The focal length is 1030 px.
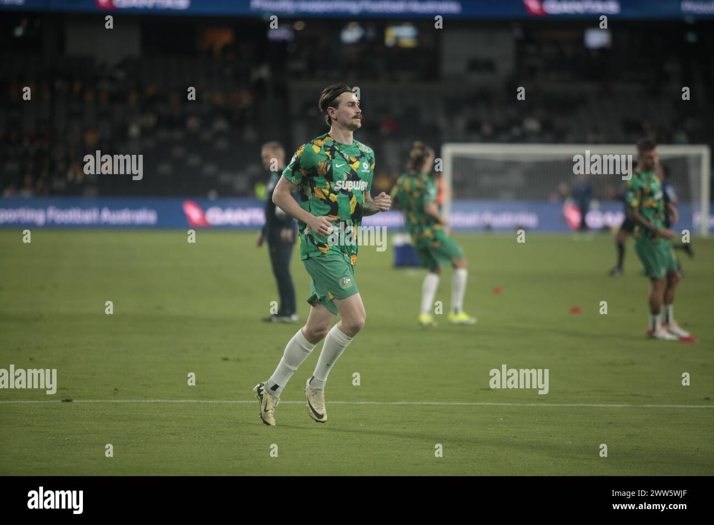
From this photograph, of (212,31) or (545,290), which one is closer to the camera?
(545,290)

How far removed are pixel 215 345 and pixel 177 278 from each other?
26.2 ft

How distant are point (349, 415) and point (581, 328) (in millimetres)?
6438

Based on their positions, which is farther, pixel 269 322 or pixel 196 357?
pixel 269 322

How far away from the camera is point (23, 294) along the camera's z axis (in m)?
16.5

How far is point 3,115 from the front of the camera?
4022cm

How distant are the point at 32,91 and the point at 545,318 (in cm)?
3157

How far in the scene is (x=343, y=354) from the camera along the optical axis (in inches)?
447

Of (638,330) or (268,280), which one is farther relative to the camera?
(268,280)

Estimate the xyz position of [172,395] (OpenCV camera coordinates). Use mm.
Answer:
(-1547, 1114, 8680)

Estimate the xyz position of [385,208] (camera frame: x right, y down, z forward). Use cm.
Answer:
(21, -39, 747)

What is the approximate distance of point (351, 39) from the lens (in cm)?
4756

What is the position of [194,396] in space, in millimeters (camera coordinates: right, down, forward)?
(-1356, 1118, 8609)

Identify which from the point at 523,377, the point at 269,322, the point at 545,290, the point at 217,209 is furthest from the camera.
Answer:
the point at 217,209

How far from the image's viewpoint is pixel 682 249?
1777 centimetres

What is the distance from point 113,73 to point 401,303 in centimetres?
2951

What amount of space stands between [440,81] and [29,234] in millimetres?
21458

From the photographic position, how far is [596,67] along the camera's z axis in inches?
1801

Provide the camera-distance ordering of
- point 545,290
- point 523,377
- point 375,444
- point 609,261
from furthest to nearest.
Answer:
point 609,261
point 545,290
point 523,377
point 375,444

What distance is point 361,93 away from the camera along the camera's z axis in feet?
146

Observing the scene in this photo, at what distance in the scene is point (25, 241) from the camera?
27.7 meters

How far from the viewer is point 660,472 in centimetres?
624

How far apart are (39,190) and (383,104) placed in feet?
50.5
